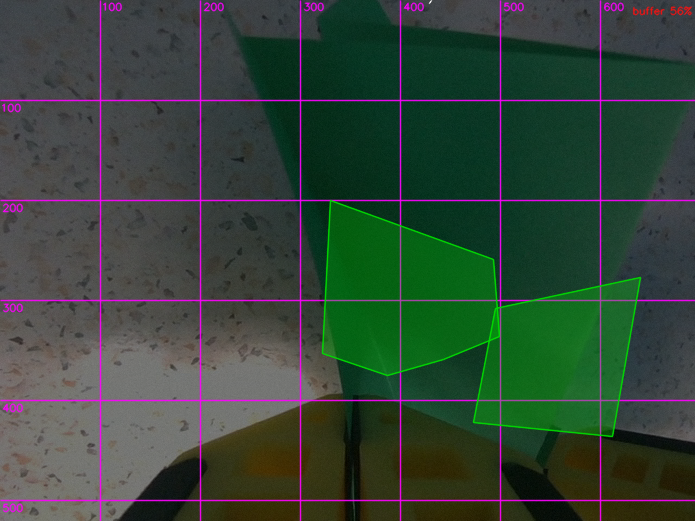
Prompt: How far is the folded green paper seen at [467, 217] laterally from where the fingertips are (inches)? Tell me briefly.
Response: Maybe 1.3 inches to the right.

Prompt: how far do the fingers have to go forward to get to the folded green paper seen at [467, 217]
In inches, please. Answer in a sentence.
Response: That'd be 1.9 inches.

